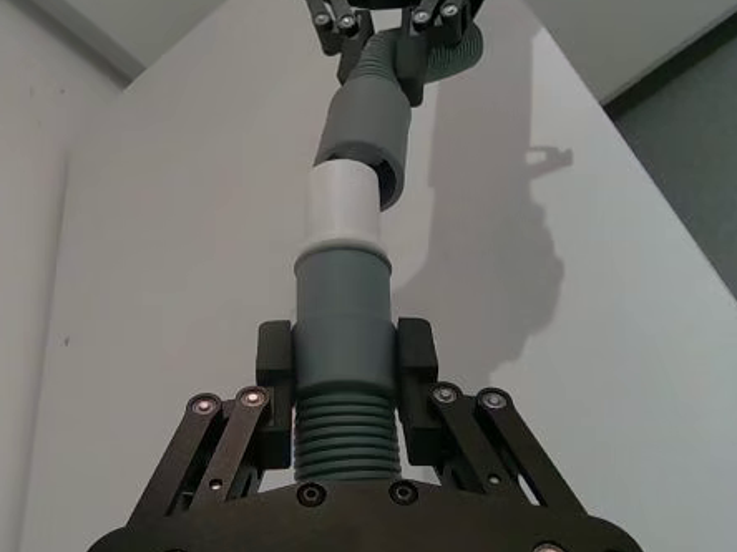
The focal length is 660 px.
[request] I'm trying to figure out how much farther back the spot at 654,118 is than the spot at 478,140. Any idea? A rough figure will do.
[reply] 33 inches
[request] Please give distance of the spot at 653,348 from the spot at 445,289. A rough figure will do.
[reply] 5 inches
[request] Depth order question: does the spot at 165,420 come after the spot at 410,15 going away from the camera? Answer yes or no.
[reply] Yes
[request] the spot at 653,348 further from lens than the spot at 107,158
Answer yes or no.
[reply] No
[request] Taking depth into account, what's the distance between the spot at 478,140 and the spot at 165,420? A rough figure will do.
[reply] 11 inches
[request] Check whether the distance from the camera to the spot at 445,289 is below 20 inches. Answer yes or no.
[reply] Yes
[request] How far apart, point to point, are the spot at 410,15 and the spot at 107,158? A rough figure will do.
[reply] 23 inches
